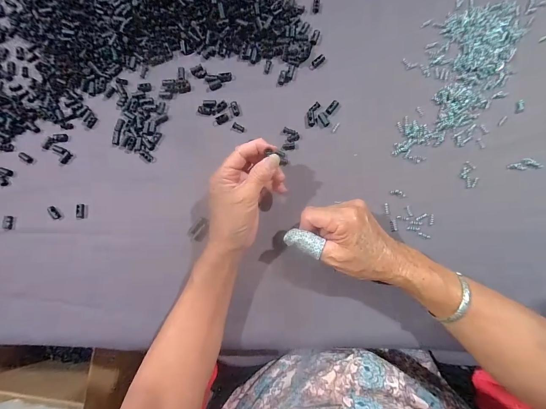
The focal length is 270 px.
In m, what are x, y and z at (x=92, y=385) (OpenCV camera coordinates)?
(-0.376, 0.378, 0.552)

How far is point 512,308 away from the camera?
0.27m

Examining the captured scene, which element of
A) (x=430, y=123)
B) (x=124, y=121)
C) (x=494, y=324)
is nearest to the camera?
(x=494, y=324)

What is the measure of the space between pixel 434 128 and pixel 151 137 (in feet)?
1.26

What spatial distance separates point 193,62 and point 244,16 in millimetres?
95

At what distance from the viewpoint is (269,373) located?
0.38 meters

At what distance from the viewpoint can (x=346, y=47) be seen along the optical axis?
0.37 meters

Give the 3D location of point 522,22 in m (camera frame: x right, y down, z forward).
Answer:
(0.335, -0.245, 0.356)

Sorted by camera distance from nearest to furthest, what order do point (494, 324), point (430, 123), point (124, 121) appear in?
point (494, 324) < point (430, 123) < point (124, 121)

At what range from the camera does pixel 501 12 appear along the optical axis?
0.36 meters

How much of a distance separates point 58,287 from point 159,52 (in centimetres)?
35.6

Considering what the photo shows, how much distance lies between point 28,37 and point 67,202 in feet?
0.93

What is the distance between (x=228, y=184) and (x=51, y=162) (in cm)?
29.5

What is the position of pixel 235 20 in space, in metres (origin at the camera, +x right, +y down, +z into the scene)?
(-0.052, -0.256, 0.370)

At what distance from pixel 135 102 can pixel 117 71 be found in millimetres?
63

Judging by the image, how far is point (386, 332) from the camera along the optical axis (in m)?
0.38

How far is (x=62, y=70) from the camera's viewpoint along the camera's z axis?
0.40 m

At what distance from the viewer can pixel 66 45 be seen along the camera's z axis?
394 millimetres

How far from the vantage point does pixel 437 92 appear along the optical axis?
0.35 m

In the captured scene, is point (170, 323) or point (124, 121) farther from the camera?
point (124, 121)

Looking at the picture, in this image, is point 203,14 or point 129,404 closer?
point 129,404

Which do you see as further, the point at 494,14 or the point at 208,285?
the point at 494,14

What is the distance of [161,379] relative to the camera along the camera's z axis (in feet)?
0.90
